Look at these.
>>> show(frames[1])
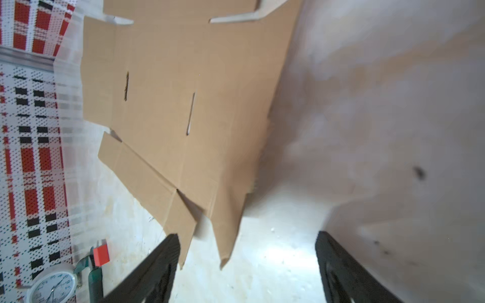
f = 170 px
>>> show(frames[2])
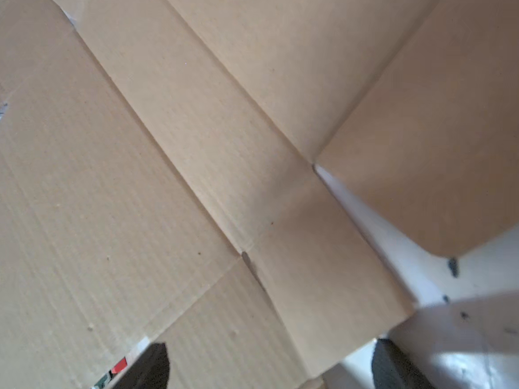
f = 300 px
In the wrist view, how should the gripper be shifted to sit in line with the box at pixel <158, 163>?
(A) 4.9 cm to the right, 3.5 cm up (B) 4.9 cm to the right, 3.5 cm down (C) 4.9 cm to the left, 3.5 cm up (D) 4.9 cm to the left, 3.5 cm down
(C)
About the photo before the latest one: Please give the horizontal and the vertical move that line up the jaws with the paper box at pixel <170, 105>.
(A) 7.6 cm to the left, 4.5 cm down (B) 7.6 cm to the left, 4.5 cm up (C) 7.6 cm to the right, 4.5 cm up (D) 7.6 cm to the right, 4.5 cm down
(B)
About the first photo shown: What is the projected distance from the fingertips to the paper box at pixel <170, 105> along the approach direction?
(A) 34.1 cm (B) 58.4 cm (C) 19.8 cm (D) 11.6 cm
(D)
